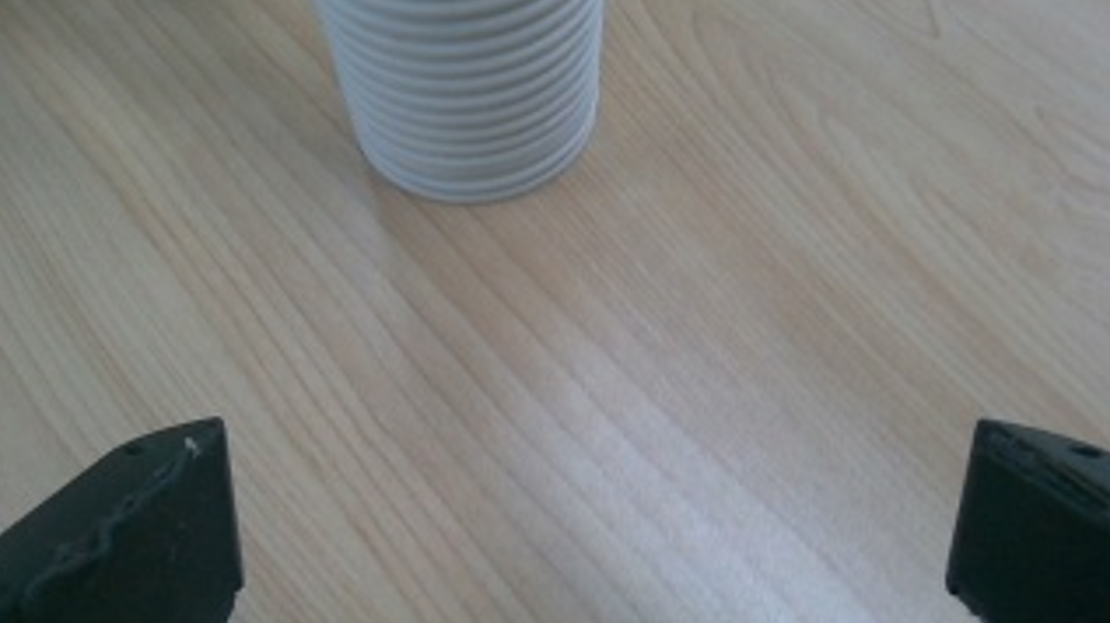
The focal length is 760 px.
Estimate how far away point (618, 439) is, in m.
0.187
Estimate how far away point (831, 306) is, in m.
0.199
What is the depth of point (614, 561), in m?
0.176
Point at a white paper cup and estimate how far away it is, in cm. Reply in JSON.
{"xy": [467, 57], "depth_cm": 16.7}
